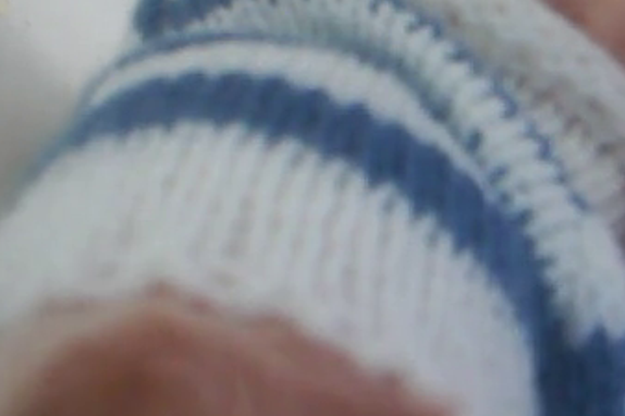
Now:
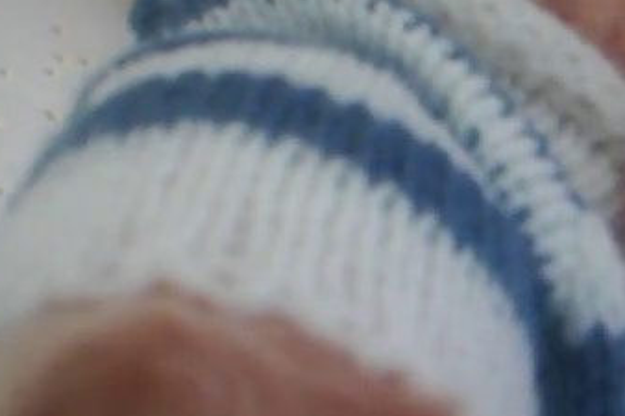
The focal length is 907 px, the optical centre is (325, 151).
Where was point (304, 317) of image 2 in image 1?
moved
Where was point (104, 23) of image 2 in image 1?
out of view
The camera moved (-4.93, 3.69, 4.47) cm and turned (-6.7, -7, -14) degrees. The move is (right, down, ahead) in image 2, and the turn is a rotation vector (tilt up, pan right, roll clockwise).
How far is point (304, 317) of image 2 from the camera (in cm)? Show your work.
Match in image 1: it moved, so can't triangulate
Estimated depth ≈ 6.7 cm
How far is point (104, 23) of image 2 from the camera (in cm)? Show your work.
Match in image 1: out of view, so can't triangulate
Estimated depth ≈ 21.0 cm
